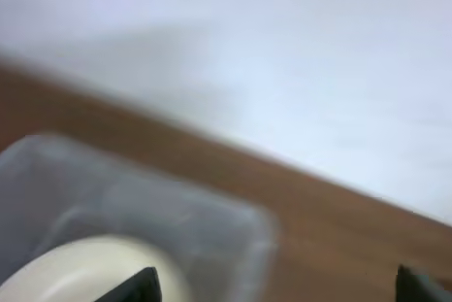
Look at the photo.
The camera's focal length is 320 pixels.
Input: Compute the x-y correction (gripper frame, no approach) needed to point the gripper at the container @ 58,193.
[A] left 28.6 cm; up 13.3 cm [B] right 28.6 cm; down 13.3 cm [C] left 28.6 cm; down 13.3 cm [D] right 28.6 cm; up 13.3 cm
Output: [C]
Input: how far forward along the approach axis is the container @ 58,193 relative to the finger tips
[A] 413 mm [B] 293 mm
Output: [B]
